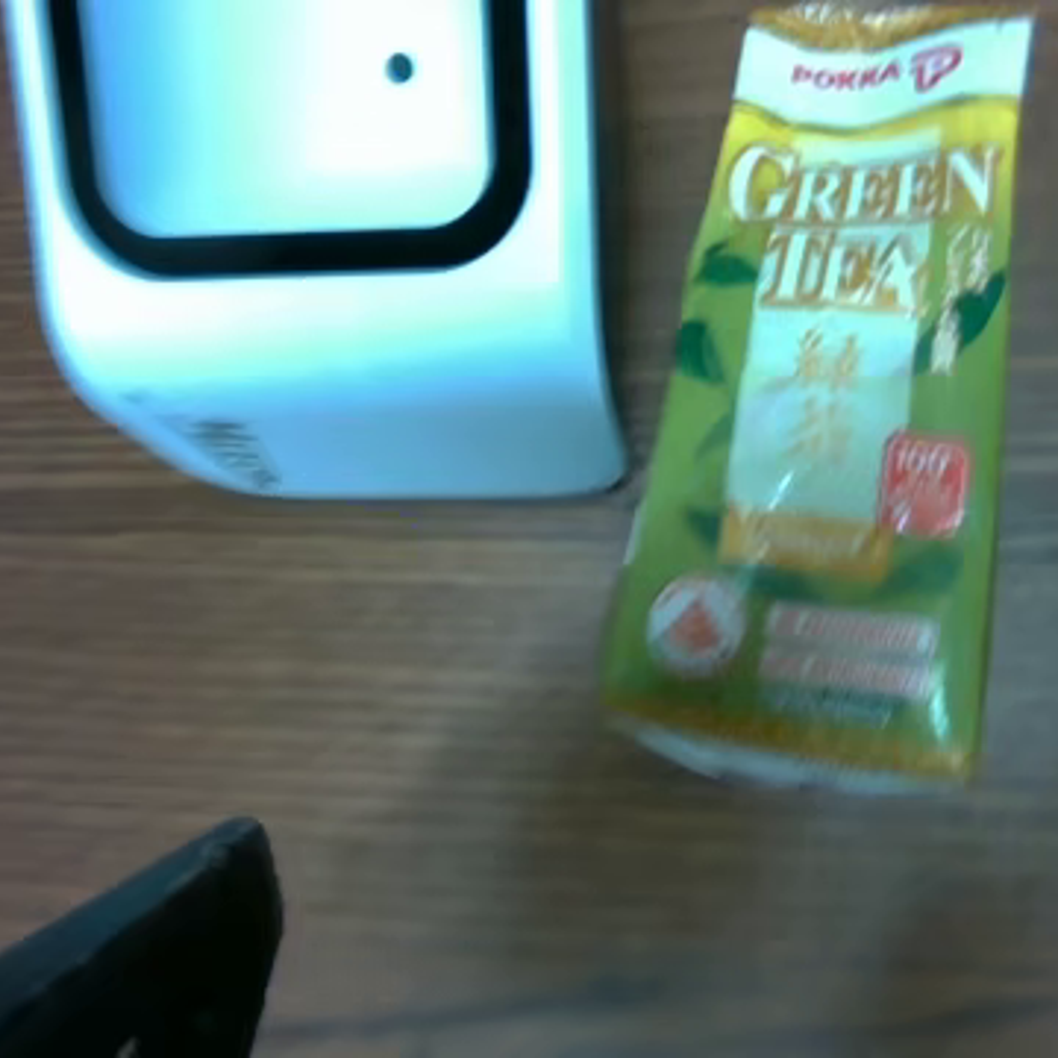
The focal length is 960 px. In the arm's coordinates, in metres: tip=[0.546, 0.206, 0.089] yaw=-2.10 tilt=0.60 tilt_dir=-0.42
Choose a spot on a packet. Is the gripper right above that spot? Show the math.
Packet: pixel (794, 642)
Spot straight below the gripper: (709, 781)
Offset right in the picture ~ 0.015 m
Offset up in the picture ~ 0.025 m
Picture right, in the arm's axes = (cos(yaw), sin(yaw)) = (cos(-2.10), sin(-2.10)) = (-0.505, -0.863)
Picture up, in the arm's axes = (-sin(yaw), cos(yaw)) = (0.863, -0.505)
Move = offset right * picture right + offset up * picture up = 0.015 * (-0.505, -0.863) + 0.025 * (0.863, -0.505) = (0.014, -0.026) m
Goal = tip + move = (0.546, 0.206) + (0.014, -0.026) = (0.560, 0.180) m
Length of the move = sqrt(0.014**2 + (-0.026)**2) = 0.030 m
Lined up (within 0.02 m)? 0.030 >= 0.02, so no
